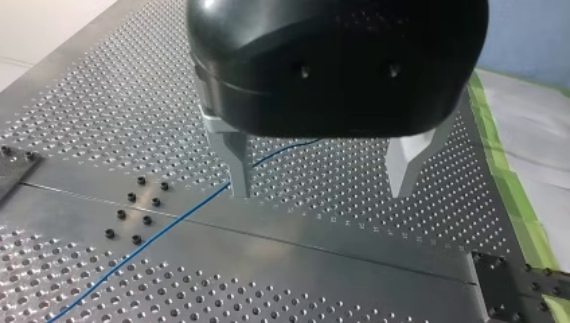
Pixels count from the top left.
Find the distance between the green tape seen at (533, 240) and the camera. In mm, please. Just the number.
599
